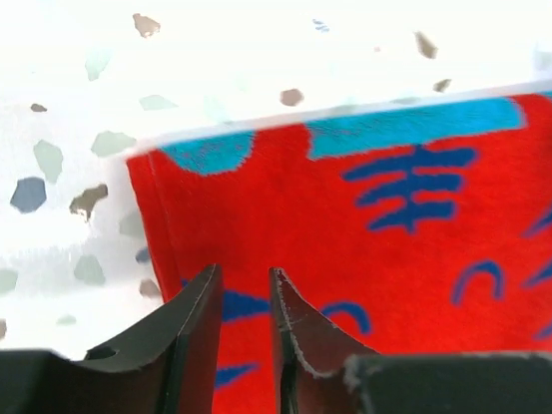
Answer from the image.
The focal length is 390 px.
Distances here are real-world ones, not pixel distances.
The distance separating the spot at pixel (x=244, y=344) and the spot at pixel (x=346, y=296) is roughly 6.0 centimeters.
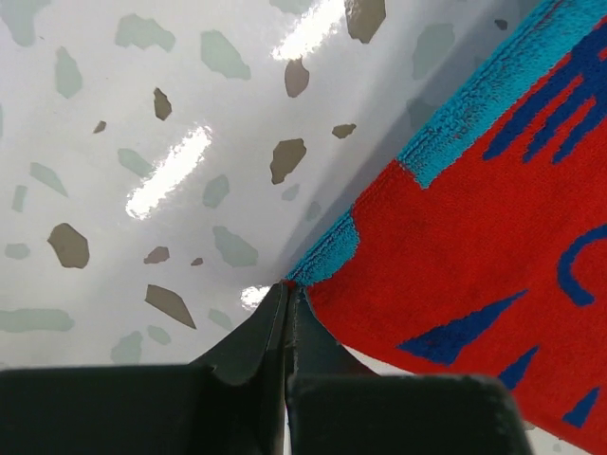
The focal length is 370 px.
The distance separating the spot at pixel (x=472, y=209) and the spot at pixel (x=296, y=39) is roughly 9.1 centimeters.
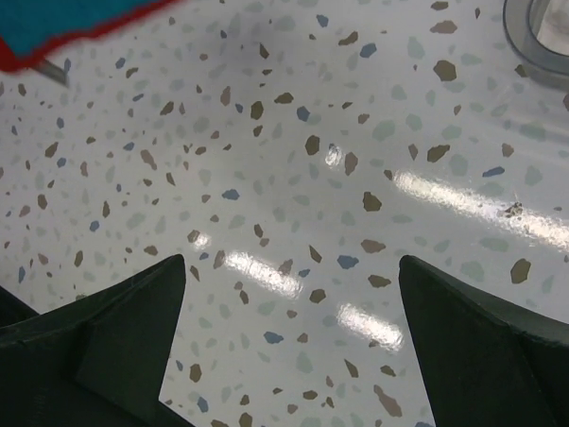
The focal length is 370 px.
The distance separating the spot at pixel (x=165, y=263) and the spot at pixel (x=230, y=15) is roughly 34.7 centimeters.
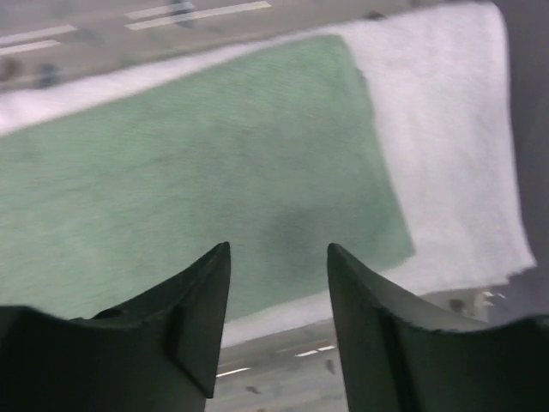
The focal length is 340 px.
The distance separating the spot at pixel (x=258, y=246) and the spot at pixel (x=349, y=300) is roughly 9.2 centimeters.
